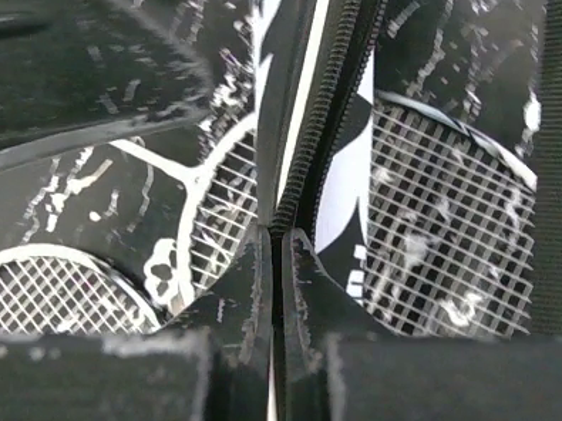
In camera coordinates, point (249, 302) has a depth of 4 in.
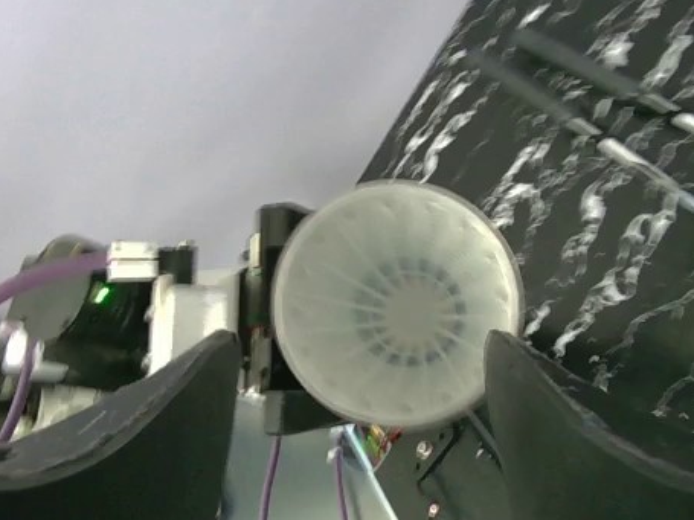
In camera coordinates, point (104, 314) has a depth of 12 in.
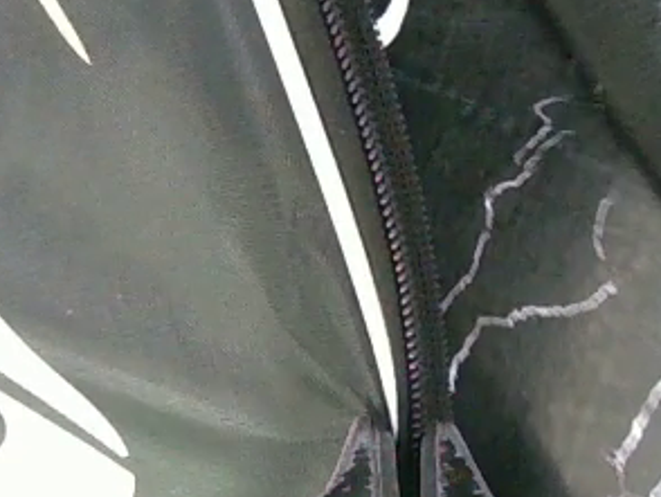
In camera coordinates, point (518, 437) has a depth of 8 in.
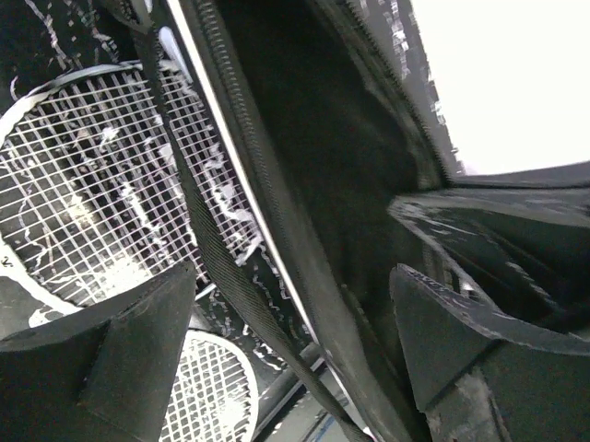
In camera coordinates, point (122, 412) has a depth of 3 in.
